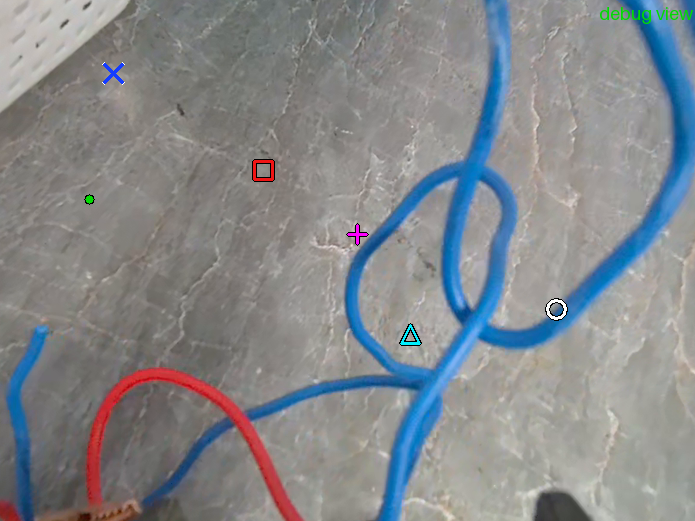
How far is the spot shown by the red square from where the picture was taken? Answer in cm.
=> 22 centimetres.
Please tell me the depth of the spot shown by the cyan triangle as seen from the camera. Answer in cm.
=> 22 centimetres.
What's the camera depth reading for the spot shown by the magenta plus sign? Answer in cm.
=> 23 centimetres.
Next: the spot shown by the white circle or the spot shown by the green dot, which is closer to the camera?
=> The spot shown by the green dot.
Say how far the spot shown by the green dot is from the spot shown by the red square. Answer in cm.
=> 6 centimetres.
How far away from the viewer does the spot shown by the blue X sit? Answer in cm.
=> 22 centimetres.
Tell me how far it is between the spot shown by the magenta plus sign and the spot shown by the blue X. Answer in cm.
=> 11 centimetres.
